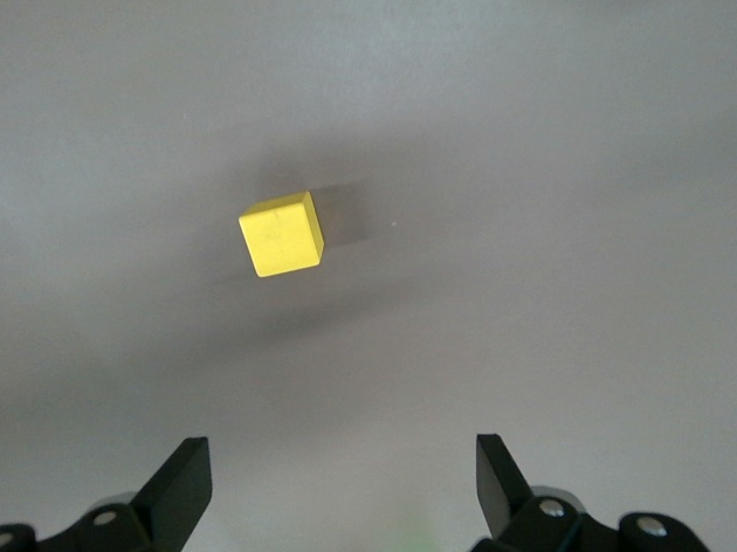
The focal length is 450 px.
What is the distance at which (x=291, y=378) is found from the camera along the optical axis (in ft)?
1.456

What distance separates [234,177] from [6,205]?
19.5cm

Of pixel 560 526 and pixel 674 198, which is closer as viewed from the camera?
pixel 560 526

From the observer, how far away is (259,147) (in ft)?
1.204

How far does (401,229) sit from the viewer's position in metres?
0.392

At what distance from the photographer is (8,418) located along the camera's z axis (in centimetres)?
45.8

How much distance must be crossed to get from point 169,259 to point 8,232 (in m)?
0.136

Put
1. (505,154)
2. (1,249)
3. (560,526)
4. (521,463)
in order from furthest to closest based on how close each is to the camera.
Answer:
(521,463), (1,249), (505,154), (560,526)

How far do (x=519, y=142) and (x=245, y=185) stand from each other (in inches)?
8.99

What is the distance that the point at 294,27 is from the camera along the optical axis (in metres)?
0.336

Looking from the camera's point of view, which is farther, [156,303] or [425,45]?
[156,303]

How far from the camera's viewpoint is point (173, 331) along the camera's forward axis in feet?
1.392

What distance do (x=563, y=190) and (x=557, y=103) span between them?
70 mm

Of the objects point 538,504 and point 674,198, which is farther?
point 674,198

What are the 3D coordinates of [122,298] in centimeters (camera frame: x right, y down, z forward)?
(-22.4, 2.1, 41.2)

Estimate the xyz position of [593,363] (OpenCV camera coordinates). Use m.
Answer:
(0.222, 0.086, 0.440)

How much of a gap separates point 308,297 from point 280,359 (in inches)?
2.82

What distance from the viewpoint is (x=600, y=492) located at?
50.1 cm

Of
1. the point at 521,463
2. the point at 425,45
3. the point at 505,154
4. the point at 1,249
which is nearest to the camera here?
the point at 425,45

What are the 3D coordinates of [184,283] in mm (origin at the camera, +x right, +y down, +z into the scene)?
(-166, 7, 408)

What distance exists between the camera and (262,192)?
38.0 centimetres

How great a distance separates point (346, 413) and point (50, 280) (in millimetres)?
301

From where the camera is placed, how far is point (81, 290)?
409mm
